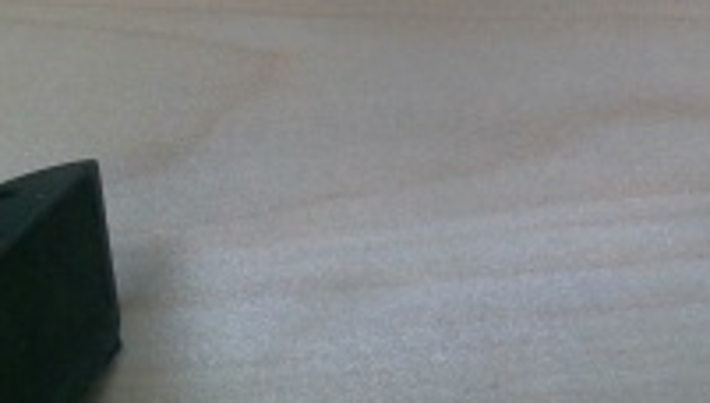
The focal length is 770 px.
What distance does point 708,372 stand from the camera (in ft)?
0.307

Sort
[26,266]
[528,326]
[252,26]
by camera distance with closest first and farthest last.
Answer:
[26,266], [528,326], [252,26]

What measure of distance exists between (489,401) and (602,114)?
0.044 meters

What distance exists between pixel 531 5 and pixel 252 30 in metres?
0.043

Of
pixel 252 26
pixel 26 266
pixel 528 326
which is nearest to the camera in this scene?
pixel 26 266

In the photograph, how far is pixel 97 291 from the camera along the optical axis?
83 millimetres

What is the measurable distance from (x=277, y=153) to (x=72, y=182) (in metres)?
0.035

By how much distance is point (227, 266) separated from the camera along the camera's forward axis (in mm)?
103

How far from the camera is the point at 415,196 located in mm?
105

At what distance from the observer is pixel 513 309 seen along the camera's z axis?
0.322ft

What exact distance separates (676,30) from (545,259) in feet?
0.142

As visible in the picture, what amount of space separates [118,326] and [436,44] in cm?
5.9

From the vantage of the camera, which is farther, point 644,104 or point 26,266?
point 644,104

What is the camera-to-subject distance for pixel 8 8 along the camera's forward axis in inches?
4.79

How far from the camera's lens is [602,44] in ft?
0.370

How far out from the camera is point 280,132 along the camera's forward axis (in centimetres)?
11.0

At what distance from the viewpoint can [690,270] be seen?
9.8cm

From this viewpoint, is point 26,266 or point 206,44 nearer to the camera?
point 26,266

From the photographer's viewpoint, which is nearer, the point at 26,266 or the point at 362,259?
the point at 26,266

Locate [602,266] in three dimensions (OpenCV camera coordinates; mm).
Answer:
(33, 9, 100)

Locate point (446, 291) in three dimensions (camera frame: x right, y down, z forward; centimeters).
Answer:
(1.2, 1.1, 10.0)

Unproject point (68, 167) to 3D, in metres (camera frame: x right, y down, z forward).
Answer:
(-0.030, -0.004, 0.082)
